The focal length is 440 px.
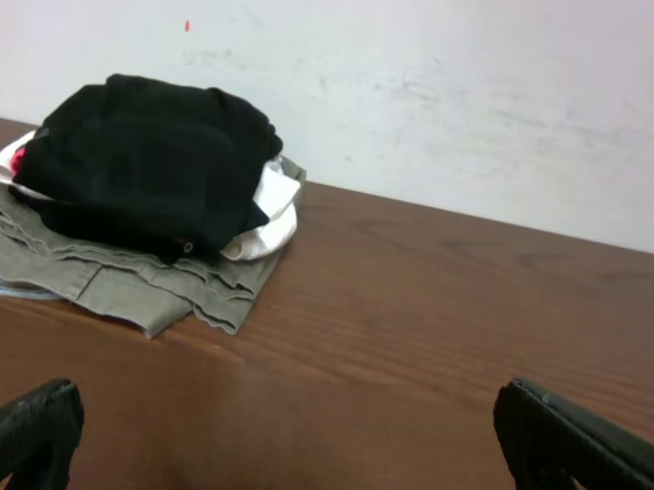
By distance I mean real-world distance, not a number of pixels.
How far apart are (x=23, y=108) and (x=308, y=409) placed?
1.870ft

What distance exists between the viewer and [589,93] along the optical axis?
544 mm

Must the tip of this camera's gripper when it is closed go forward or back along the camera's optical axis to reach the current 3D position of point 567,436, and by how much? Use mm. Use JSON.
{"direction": "back", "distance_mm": 20}

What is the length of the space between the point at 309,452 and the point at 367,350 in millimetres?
107

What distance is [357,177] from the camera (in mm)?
605

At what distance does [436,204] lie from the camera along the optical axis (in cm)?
62.2

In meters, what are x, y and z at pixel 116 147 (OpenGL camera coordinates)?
(-0.165, 0.077, -0.335)

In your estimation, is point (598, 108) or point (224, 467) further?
point (598, 108)

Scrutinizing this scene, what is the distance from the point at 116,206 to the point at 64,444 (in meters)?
0.259

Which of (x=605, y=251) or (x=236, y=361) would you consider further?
(x=605, y=251)

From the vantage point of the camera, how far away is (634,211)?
2.028 feet

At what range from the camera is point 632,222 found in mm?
626

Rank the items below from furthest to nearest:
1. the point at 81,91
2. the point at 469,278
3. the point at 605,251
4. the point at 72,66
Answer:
the point at 605,251, the point at 72,66, the point at 469,278, the point at 81,91

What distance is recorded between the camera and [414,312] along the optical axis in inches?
16.26

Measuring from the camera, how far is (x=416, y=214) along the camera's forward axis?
594 millimetres

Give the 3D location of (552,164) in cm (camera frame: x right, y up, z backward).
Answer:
(28.8, 10.4, -58.9)

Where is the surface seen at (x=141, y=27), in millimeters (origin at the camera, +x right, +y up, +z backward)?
(-225, 263, -517)

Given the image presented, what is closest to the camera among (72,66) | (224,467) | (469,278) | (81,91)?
(224,467)

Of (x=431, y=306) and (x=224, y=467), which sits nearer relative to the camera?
(x=224, y=467)

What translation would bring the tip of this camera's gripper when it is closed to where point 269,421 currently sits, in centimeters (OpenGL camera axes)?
(-2.9, -7.8, -18.4)

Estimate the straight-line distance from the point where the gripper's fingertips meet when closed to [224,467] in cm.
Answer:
18.5

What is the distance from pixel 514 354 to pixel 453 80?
327mm

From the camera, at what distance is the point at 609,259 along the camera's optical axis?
605mm

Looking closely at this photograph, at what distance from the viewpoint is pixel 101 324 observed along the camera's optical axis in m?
0.313

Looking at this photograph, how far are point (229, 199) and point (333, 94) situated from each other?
27.6 centimetres

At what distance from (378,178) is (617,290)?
0.312 m

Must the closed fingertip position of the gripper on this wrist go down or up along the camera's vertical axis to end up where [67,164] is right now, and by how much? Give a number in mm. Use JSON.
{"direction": "up", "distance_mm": 96}
